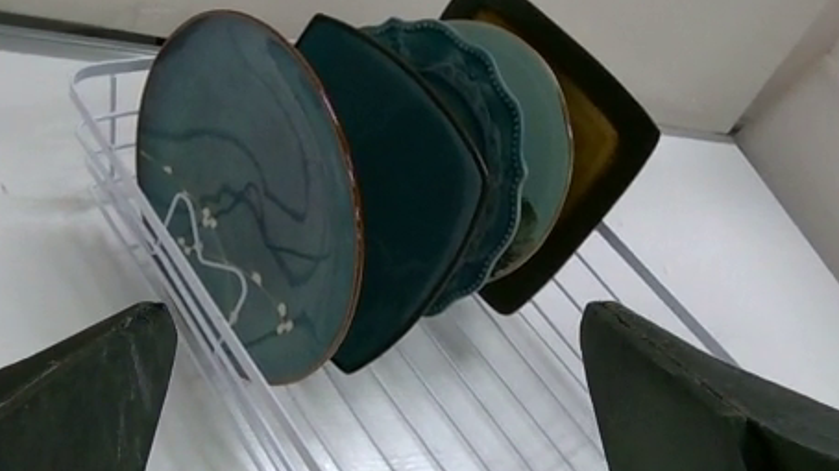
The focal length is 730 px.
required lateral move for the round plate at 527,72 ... Right
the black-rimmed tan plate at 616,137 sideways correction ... 15 centimeters to the right
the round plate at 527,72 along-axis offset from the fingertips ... 29 centimeters
